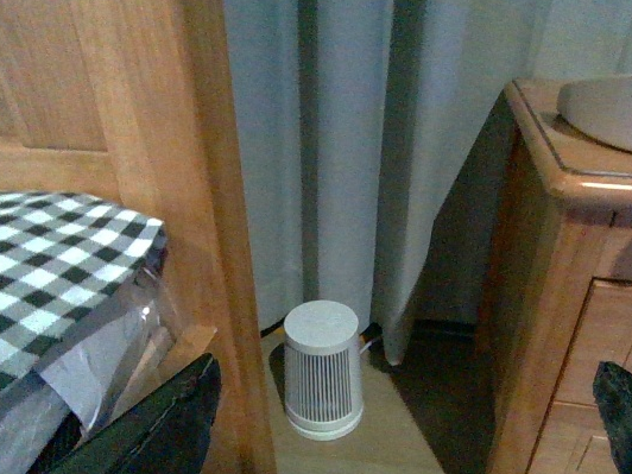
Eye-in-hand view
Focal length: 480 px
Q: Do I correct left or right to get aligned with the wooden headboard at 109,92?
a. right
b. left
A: b.
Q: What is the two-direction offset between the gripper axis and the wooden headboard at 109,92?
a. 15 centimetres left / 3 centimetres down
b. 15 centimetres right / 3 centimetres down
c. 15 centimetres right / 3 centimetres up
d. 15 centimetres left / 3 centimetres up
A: d.
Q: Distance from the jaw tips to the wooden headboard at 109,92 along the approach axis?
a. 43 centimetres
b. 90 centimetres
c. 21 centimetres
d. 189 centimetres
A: c.
